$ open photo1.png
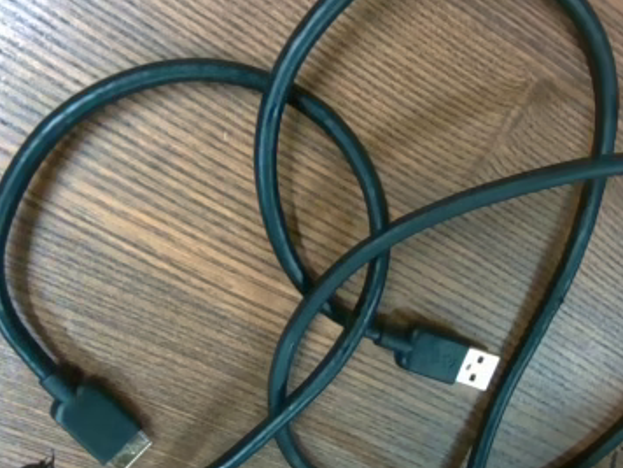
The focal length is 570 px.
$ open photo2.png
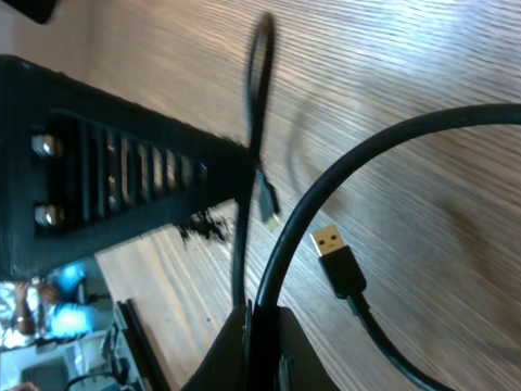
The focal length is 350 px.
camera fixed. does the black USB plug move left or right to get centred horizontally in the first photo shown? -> Right
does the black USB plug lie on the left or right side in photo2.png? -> Right
